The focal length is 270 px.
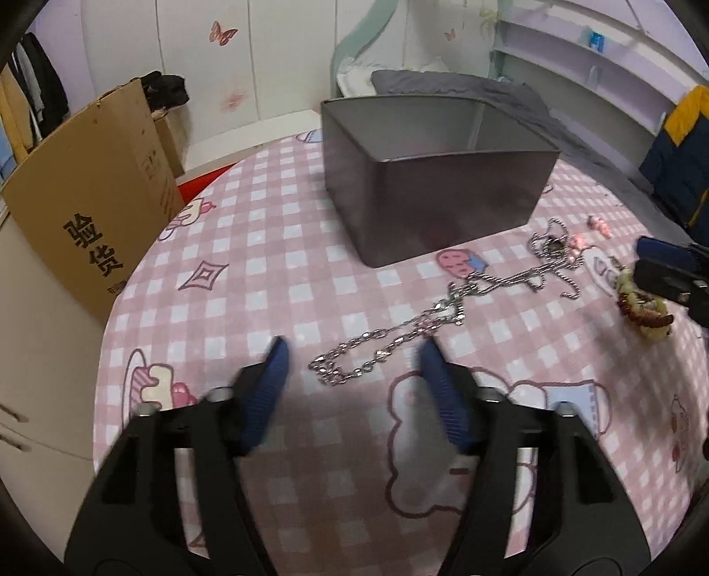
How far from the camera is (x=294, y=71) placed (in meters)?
1.00

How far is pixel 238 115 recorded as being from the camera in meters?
1.04

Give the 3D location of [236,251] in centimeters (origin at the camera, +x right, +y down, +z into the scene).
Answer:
(-7.5, -1.4, 16.0)

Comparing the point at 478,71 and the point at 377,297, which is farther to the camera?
the point at 478,71

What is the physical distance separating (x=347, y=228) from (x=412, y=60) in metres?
1.54

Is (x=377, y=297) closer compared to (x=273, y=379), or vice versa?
(x=273, y=379)

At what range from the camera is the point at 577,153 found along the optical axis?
0.76 m

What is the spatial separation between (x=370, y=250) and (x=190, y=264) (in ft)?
0.37

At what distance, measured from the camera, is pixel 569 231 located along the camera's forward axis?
18.1cm

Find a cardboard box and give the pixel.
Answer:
[89,191]

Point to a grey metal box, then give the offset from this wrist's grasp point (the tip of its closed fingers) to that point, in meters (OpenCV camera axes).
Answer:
(438, 177), offset (0.038, -0.079, -0.014)

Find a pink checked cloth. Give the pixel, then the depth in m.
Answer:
(248, 248), 0.161 m

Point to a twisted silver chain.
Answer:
(553, 261)

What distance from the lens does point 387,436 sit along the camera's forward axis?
0.10 meters

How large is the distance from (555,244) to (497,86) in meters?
1.44

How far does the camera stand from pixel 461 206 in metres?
0.14

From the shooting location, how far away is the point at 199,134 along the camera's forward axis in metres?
1.00

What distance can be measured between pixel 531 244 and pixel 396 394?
14.4cm

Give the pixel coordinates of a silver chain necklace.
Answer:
[389,341]

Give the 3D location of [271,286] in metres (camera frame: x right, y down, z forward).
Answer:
(-0.046, 0.007, 0.144)

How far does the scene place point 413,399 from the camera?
108 millimetres

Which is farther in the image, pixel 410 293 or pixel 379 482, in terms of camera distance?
pixel 410 293
